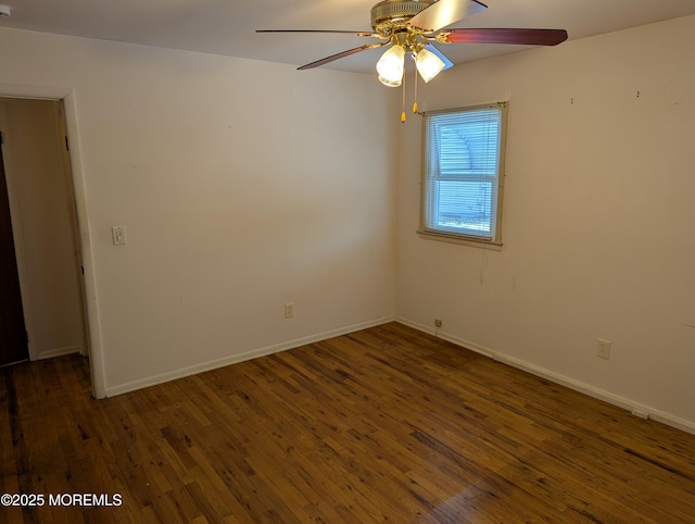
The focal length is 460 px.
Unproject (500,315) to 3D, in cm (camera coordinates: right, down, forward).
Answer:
(123, 43, 369)

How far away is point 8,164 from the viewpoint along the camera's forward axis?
3518 mm

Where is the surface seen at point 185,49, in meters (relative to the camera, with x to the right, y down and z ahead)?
(-1.11, -1.45, 3.15)

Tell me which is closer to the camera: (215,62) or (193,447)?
(193,447)

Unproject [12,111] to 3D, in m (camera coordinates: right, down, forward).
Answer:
(-2.52, -1.13, 3.46)

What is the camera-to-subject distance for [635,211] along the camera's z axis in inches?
111

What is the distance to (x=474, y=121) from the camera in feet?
11.9

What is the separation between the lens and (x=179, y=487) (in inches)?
89.2

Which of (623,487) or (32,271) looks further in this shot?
(32,271)

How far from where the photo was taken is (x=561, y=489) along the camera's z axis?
2.24 metres

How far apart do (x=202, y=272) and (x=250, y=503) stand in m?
1.80

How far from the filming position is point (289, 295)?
396 cm

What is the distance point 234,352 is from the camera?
12.2 feet

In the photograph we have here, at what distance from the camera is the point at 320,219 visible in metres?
4.03

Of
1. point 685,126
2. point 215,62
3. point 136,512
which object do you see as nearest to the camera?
point 136,512

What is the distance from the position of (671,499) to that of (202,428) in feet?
8.15

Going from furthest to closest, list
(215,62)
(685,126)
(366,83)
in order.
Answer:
(366,83)
(215,62)
(685,126)

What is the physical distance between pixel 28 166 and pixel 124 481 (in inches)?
104

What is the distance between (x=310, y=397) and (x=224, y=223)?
56.9 inches

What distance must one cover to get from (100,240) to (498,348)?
10.1ft

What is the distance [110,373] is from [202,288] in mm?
844

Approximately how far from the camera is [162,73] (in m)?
3.11

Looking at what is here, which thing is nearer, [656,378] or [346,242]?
[656,378]
